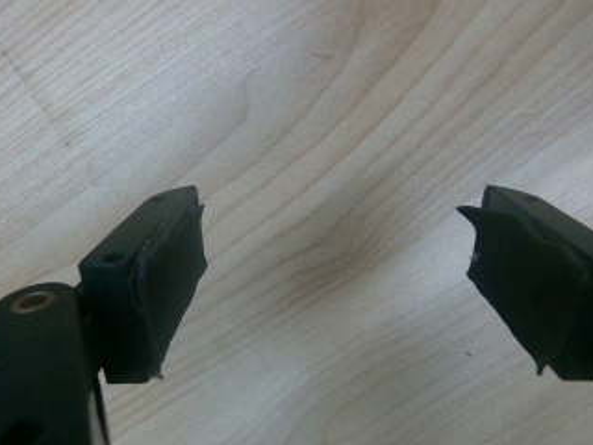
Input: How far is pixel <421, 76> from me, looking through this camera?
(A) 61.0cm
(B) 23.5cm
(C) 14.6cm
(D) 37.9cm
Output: (C) 14.6cm
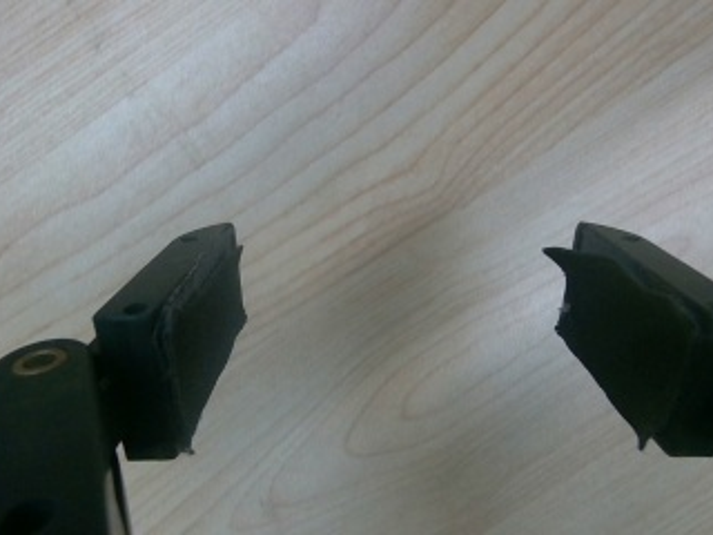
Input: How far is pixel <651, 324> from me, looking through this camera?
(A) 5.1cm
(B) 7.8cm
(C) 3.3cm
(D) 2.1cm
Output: (B) 7.8cm
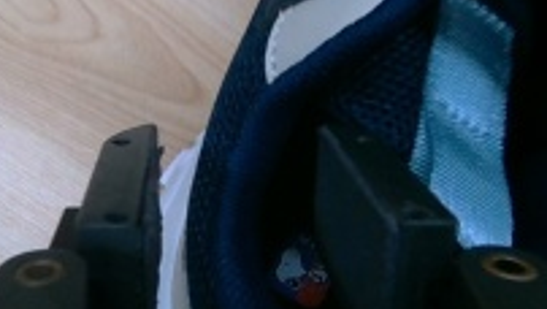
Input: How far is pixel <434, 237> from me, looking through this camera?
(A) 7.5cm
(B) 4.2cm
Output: (A) 7.5cm
